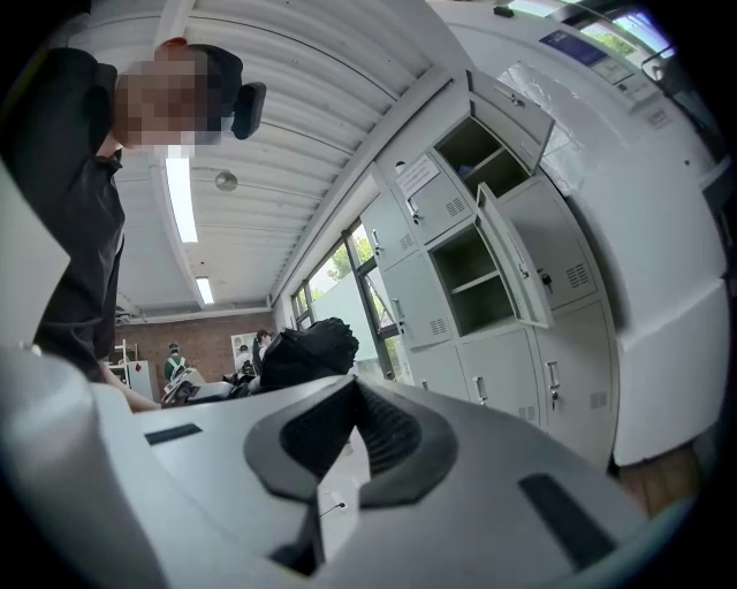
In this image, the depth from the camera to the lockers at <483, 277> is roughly 0.7 metres.
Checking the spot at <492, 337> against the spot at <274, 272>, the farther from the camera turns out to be the spot at <274, 272>.
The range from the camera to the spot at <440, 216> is 0.7 metres.
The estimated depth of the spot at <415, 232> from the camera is 0.8 metres.
